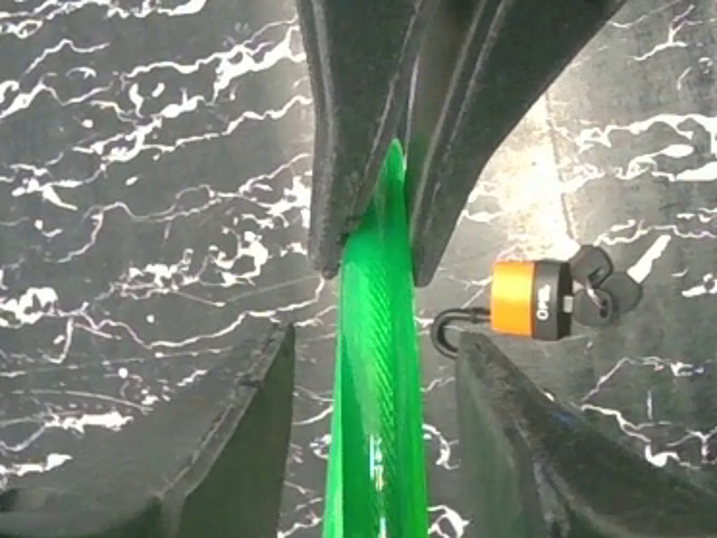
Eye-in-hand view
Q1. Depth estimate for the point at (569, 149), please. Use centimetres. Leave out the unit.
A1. 49.0

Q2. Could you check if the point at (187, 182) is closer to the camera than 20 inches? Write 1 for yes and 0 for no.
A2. 0

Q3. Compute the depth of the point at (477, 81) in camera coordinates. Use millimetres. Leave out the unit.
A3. 116

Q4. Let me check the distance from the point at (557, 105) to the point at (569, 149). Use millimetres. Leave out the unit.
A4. 28

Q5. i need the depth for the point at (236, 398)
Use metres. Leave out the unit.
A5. 0.106

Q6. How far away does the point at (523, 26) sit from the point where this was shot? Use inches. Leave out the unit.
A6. 4.2

